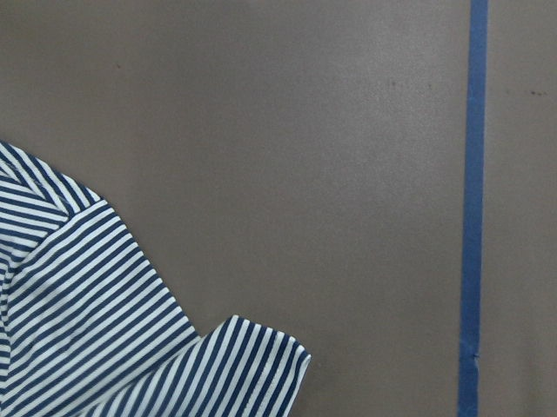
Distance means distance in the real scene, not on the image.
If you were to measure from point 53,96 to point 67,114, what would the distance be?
1.6 centimetres

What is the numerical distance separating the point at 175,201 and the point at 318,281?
93mm

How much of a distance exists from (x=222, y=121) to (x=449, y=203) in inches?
5.47

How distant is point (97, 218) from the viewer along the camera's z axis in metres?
0.227

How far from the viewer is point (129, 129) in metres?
0.243

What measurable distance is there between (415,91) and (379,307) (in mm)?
127

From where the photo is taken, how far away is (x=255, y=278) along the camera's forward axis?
221 mm

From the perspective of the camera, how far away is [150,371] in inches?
8.34

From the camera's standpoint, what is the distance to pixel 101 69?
0.825 feet

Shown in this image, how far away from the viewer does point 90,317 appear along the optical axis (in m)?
0.218

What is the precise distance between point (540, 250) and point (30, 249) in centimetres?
27.7

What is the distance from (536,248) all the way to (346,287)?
104mm

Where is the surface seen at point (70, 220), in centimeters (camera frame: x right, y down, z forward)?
(-11.6, 0.7, 22.4)

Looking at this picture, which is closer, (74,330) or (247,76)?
(74,330)

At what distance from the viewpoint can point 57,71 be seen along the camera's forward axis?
9.96 inches

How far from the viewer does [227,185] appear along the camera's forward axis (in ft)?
0.763

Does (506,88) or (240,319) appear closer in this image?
(240,319)

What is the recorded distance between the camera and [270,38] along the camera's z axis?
0.250 meters

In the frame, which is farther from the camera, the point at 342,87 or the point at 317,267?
the point at 342,87

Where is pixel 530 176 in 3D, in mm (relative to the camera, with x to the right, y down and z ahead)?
(140, -17, 224)

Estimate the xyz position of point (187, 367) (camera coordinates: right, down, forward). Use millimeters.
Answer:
(-47, 83, 208)
